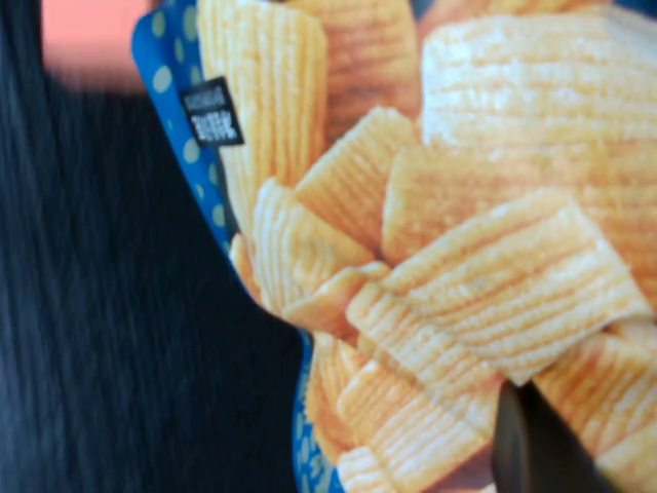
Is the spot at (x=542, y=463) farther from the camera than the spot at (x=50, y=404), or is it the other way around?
The spot at (x=50, y=404)
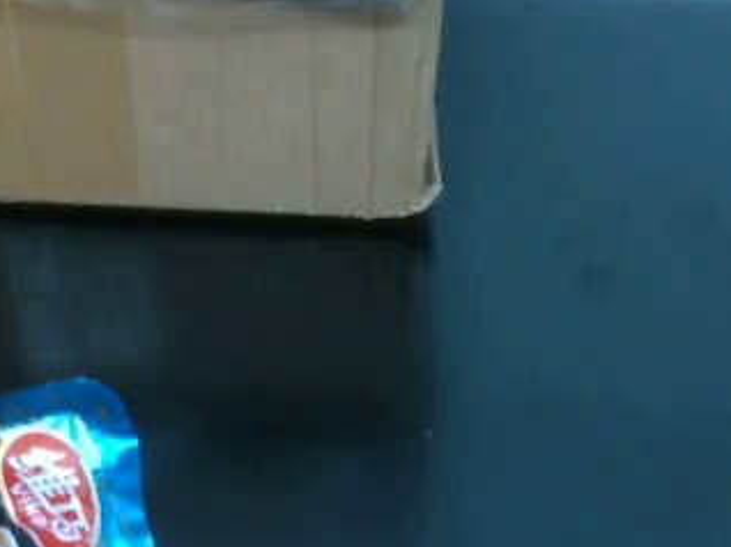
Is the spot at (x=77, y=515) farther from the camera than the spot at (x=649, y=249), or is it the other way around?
The spot at (x=649, y=249)
